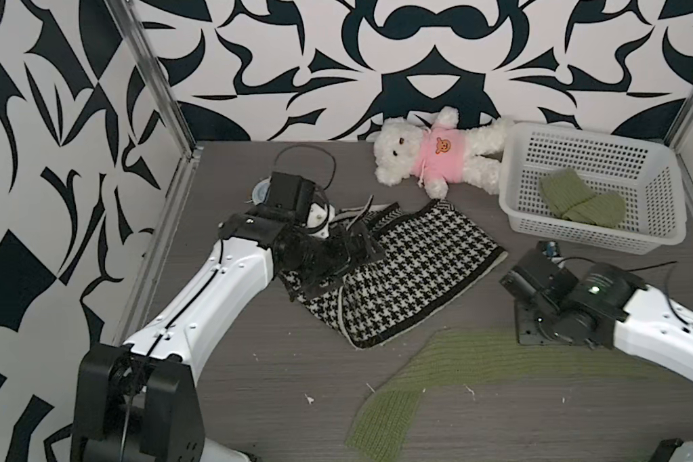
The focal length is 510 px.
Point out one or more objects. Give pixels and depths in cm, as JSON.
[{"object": "white plastic basket", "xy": [532, 154], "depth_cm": 115.8}, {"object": "white teddy bear pink shirt", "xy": [441, 154], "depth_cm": 109.4}]
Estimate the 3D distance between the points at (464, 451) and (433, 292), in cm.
26.9
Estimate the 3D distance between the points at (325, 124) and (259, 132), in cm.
16.5
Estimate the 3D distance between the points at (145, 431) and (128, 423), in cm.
2.4
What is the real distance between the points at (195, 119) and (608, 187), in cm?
95.7
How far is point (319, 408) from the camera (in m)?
0.85
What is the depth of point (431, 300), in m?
0.94
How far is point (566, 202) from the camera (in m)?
1.07
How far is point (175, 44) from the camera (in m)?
1.05
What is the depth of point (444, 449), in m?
0.81
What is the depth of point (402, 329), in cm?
90.2
